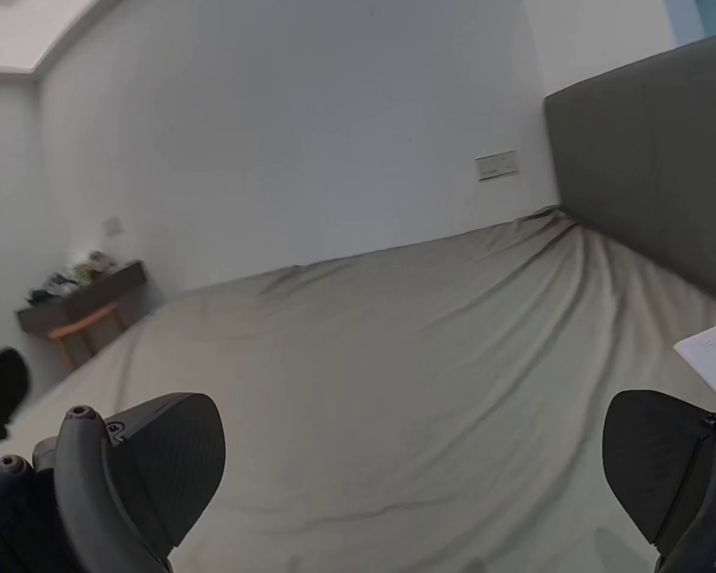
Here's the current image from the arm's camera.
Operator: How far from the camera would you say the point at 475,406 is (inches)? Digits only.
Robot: 20.1
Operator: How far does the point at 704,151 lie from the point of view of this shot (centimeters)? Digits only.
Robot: 34.2
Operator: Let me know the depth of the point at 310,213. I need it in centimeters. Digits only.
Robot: 151.4
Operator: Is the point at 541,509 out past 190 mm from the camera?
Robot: yes
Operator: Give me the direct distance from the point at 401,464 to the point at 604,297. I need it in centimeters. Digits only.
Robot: 55.1
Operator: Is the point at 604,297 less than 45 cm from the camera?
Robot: no
